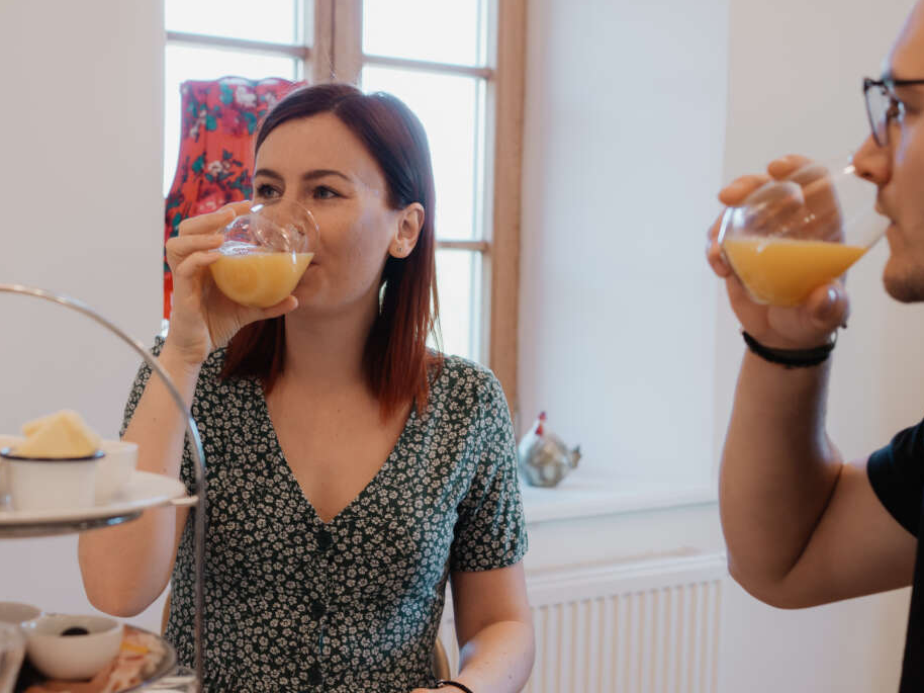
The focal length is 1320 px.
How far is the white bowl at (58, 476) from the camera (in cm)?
88.2
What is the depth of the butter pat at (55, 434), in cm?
89.8
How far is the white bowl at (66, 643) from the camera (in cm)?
96.4
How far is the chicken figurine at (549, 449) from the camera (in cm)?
321.9
